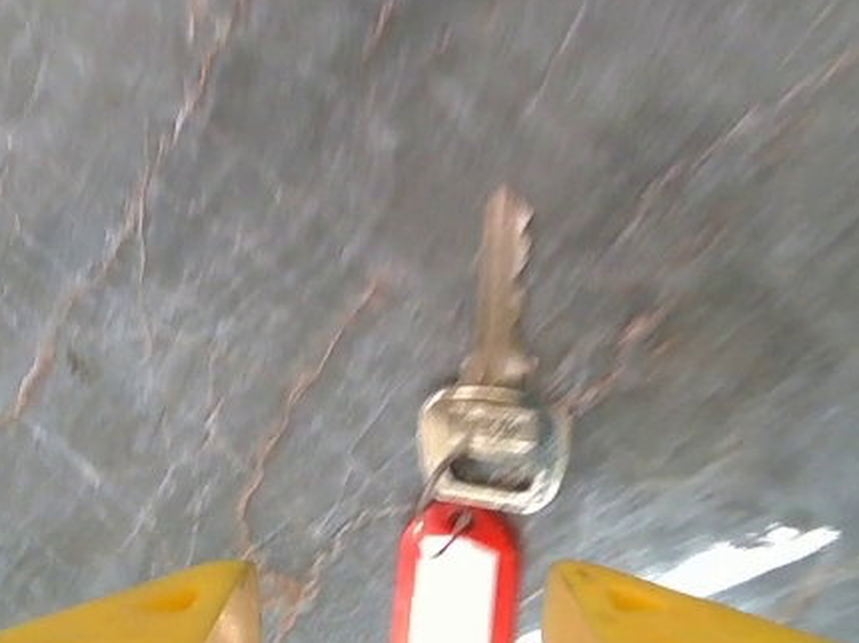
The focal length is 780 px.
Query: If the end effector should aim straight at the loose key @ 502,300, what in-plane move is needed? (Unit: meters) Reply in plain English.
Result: Approximately 0.017 m to the right and 0.016 m up.
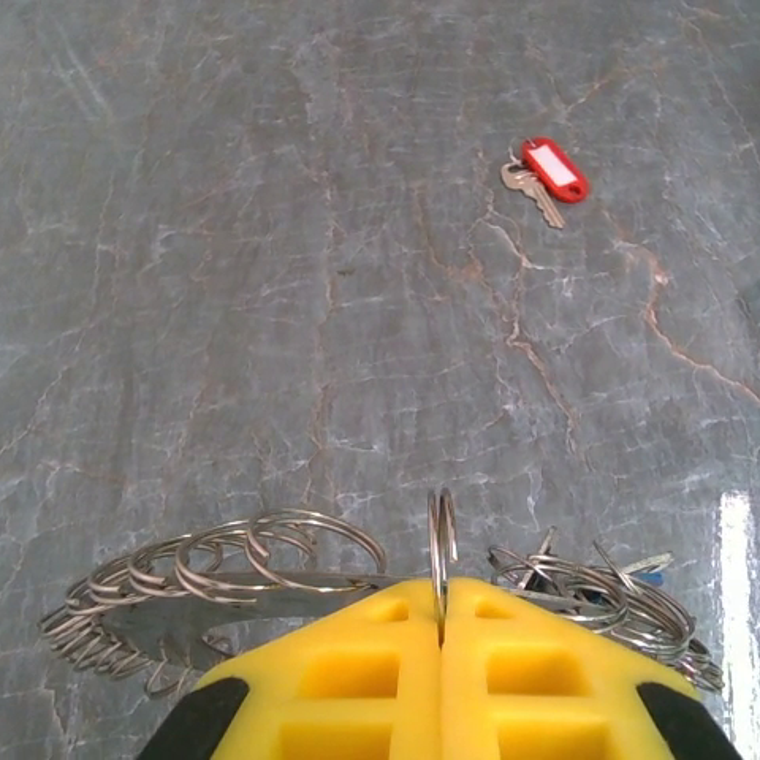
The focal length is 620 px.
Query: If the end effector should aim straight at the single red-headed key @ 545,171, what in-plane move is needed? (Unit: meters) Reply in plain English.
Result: Approximately 0.056 m to the right and 0.027 m up.
